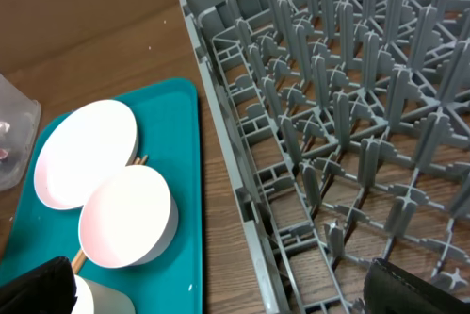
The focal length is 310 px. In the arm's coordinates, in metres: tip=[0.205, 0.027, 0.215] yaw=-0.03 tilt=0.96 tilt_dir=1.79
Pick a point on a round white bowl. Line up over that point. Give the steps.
Round white bowl: pixel (89, 148)
Where the gripper would land: (285, 303)
Error right in the image: about -0.297 m
Error up in the image: about 0.231 m
Image right, in the arm's axes = (cos(yaw), sin(yaw)) = (cos(-0.03), sin(-0.03)) = (1.000, -0.030)
Image up, in the arm's axes = (-sin(yaw), cos(yaw)) = (0.030, 1.000)
Move = error right * image right + error up * image up = -0.297 * (1.000, -0.030) + 0.231 * (0.030, 1.000) = (-0.290, 0.240) m
New position = tip + move = (0.205, 0.027) + (-0.290, 0.240) = (-0.085, 0.267) m
Length of the move = sqrt((-0.290)^2 + 0.240^2) = 0.376 m
Lined up to begin with (within 0.02 m)? 0.376 >= 0.02, so no
